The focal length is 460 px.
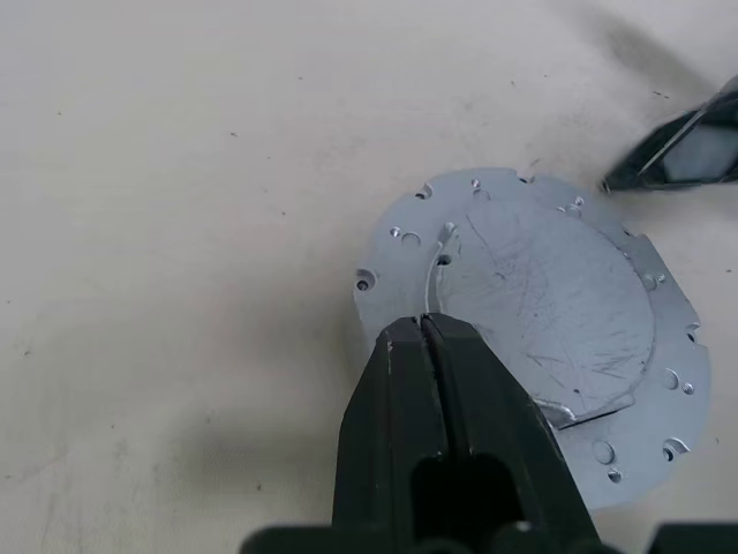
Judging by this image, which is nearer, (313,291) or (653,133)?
(313,291)

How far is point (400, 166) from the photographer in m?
0.167

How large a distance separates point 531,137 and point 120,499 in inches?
7.42

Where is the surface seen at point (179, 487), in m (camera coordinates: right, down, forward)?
(-0.046, 0.050, 0.109)

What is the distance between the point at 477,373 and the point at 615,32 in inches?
9.95

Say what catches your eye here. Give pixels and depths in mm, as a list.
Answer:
- flat grey metal lid (555, 312): 111 mm

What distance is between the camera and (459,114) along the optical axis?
0.615 ft

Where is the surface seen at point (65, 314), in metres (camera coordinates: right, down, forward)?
(-0.082, 0.009, 0.121)

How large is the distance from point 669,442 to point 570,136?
13.8cm

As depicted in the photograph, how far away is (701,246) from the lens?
18.4 centimetres

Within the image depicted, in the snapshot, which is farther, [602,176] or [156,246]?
[602,176]

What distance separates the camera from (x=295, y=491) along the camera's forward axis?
114mm

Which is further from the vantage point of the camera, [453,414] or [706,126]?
[706,126]

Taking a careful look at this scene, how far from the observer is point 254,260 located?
13.9cm

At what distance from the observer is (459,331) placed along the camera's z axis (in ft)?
0.306

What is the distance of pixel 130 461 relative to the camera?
10.9 centimetres

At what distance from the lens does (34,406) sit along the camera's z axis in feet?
0.362

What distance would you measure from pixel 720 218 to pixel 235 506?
216mm
